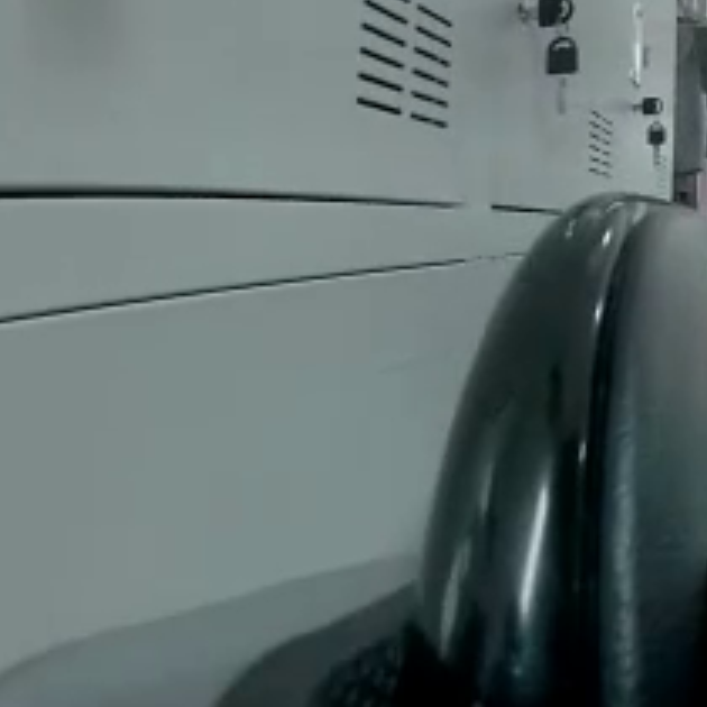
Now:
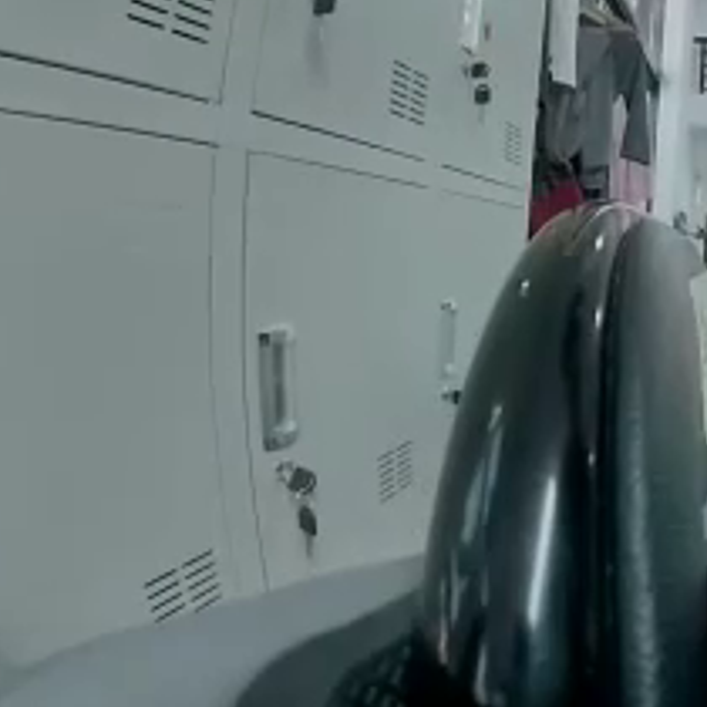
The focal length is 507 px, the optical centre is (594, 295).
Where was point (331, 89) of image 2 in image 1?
[555, 160]
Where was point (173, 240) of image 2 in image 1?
[433, 396]
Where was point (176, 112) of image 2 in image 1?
[424, 230]
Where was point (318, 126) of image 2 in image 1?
[540, 206]
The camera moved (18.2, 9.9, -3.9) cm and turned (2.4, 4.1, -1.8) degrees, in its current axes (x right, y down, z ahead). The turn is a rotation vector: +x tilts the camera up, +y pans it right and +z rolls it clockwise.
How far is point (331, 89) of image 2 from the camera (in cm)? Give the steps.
Same point in image 1: (555, 160)
Lens distortion: too large to triangulate
Depth ≈ 41.7 cm
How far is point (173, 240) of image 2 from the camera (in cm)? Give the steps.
Same point in image 1: (433, 396)
Lens distortion: too large to triangulate
Depth ≈ 29.0 cm
